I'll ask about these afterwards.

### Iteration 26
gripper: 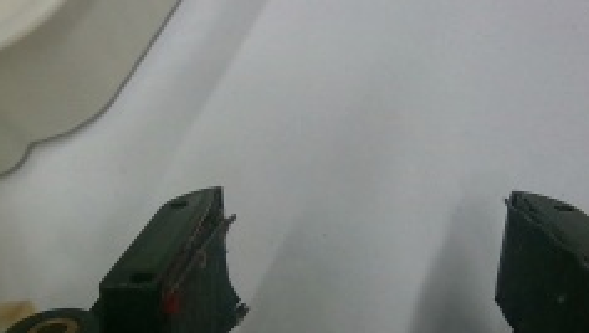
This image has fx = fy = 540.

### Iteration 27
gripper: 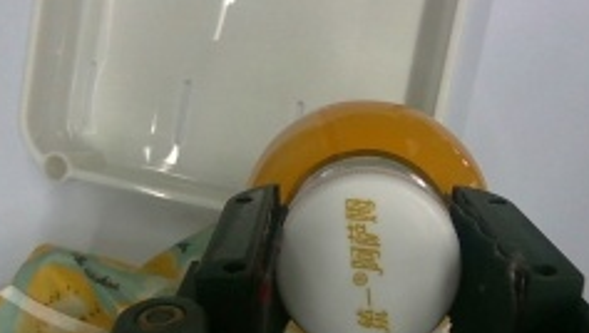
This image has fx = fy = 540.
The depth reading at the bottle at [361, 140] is 114 mm.
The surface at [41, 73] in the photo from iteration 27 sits 284 mm from the camera.
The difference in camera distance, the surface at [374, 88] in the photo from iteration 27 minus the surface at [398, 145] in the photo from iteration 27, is 177 mm.
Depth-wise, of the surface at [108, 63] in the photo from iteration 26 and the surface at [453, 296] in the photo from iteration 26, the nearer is the surface at [453, 296] in the photo from iteration 26.
